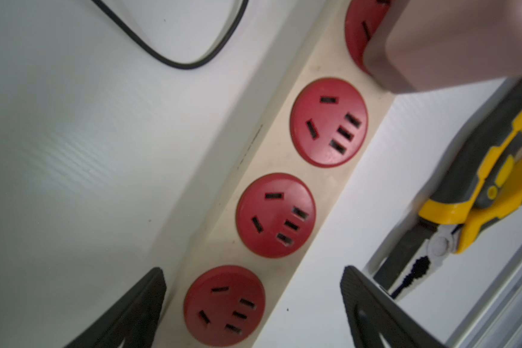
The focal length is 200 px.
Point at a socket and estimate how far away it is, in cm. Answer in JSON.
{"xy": [276, 207], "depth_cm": 8.5}
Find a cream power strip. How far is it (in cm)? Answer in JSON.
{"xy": [236, 272], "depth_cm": 8.6}
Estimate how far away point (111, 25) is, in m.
0.09
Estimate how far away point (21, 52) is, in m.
0.09
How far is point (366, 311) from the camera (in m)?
0.08
